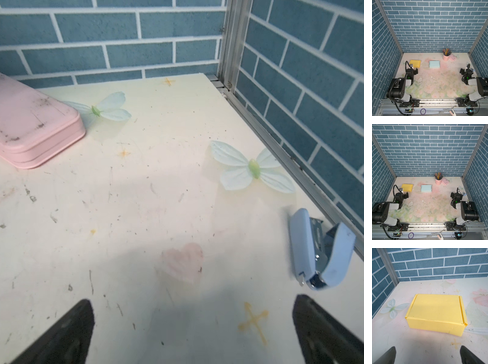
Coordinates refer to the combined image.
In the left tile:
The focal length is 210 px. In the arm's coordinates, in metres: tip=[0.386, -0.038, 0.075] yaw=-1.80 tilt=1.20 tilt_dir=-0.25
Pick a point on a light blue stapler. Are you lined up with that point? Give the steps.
Light blue stapler: pixel (317, 249)
Spot straight below the gripper: (185, 335)
Gap right in the picture ≈ 0.106 m
Gap up in the picture ≈ 0.052 m
Picture right, in the arm's axes = (cos(yaw), sin(yaw)) = (cos(-1.80), sin(-1.80)) = (-0.227, -0.974)
Picture up, in the arm's axes = (-sin(yaw), cos(yaw)) = (0.974, -0.227)
Move = gap right × picture right + gap up × picture up = 0.106 × (-0.227, -0.974) + 0.052 × (0.974, -0.227) = (0.027, -0.115) m
Goal = tip + move = (0.386, -0.038) + (0.027, -0.115) = (0.413, -0.153) m
Length of the move = √(0.027² + (-0.115)²) = 0.118 m
Lined up (within 0.02 m)? 0.118 ≥ 0.02, so no
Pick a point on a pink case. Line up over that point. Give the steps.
Pink case: pixel (7, 120)
Spot straight below the gripper: (185, 335)
Gap right in the picture ≈ -0.201 m
Gap up in the picture ≈ 0.184 m
Picture right, in the arm's axes = (cos(yaw), sin(yaw)) = (cos(-1.80), sin(-1.80)) = (-0.227, -0.974)
Picture up, in the arm's axes = (-sin(yaw), cos(yaw)) = (0.974, -0.227)
Move = gap right × picture right + gap up × picture up = -0.201 × (-0.227, -0.974) + 0.184 × (0.974, -0.227) = (0.225, 0.154) m
Goal = tip + move = (0.386, -0.038) + (0.225, 0.154) = (0.611, 0.116) m
Length of the move = √(0.225² + 0.154²) = 0.273 m
Lined up before the move (within 0.02 m)? 0.273 ≥ 0.02, so no
